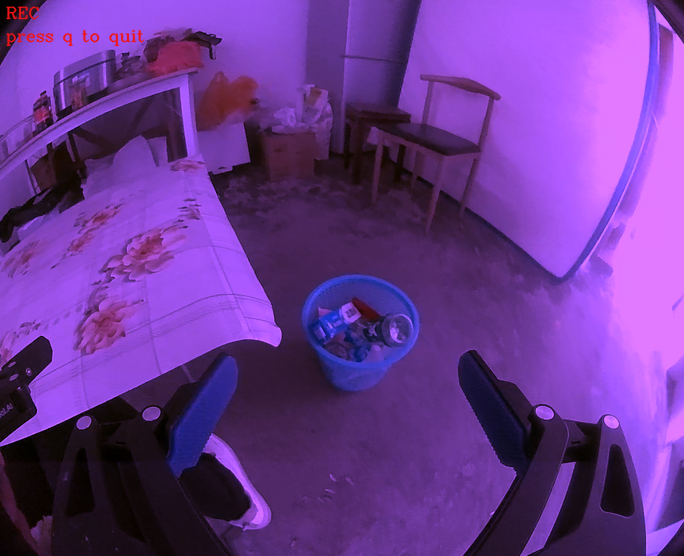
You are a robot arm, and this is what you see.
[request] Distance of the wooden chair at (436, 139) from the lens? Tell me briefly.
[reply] 99.2 centimeters.
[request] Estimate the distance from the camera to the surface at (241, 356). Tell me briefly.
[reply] Roughly 72.0 centimeters from the viewpoint.
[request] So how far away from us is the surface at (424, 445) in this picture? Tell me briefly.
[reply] Estimated at 56.4 centimeters.
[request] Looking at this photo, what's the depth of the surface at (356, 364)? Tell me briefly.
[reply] 50.1 centimeters or so.
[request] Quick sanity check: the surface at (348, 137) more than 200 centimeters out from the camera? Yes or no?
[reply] no
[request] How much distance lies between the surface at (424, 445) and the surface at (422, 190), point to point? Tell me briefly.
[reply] 135.3 centimeters or so.
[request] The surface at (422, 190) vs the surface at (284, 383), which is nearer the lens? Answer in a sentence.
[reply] That's the surface at (284, 383).
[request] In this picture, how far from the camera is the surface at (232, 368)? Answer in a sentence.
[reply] It's about 10.3 centimeters away.
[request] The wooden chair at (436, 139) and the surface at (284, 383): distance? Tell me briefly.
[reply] Straight line: 105.7 centimeters.
